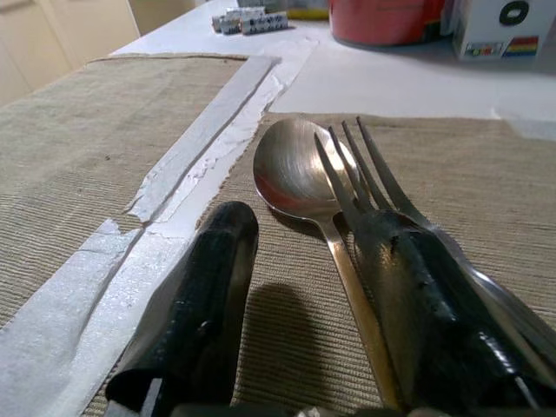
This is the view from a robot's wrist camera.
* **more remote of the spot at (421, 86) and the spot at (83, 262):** The spot at (421, 86).
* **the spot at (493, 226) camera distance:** 11.5 cm.
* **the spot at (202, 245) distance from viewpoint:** 8.4 cm.
